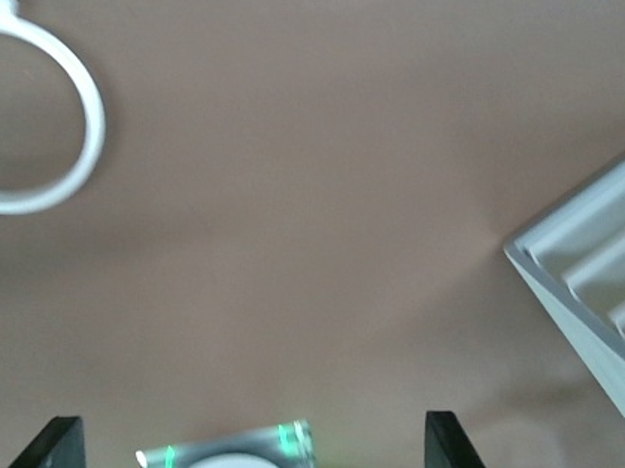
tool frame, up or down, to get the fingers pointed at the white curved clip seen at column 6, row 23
up

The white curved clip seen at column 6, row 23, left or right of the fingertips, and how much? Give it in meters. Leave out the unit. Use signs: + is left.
+0.213

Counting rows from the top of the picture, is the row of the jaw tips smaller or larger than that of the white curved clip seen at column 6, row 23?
larger

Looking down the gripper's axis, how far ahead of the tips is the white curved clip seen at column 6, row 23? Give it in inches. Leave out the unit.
11.7

